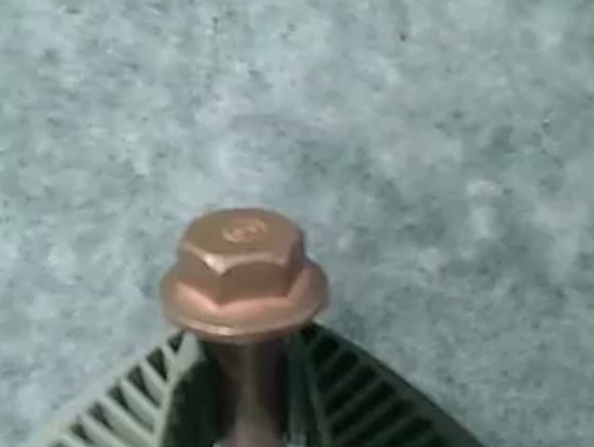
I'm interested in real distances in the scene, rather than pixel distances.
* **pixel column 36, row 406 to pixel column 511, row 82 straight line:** 10cm
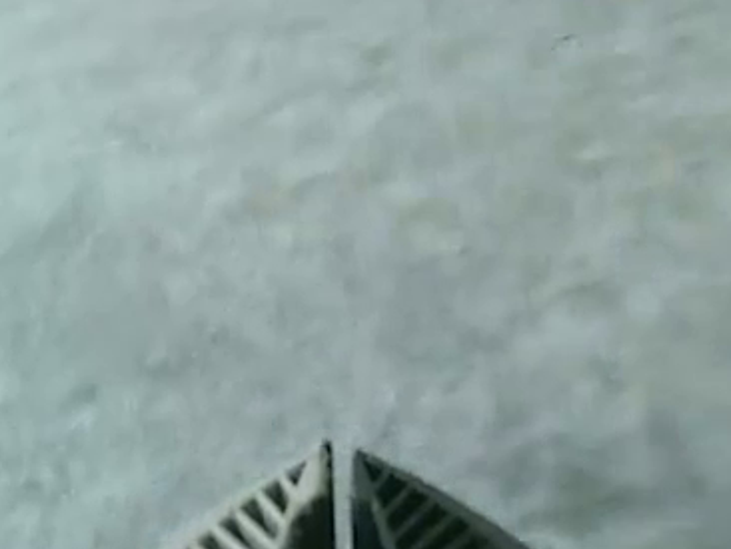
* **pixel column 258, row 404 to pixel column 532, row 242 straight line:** 7cm
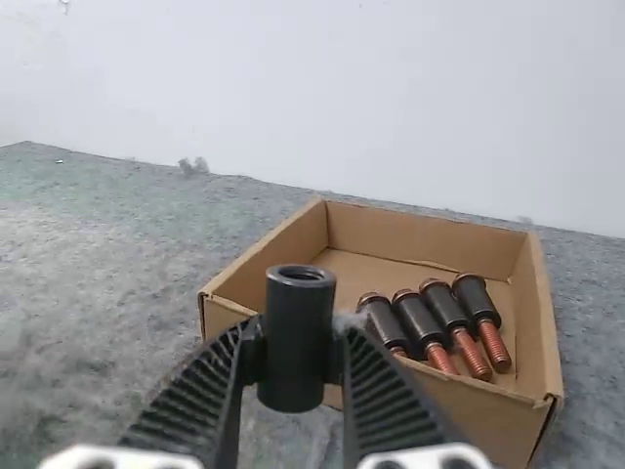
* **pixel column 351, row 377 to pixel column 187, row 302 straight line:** 26cm
